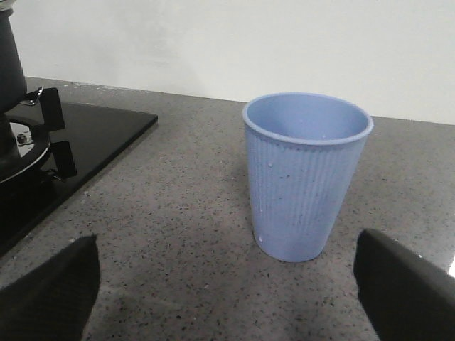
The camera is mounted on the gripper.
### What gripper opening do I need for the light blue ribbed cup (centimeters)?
6.5

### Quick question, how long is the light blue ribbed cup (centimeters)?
11.8

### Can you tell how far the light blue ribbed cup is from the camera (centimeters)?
19.3

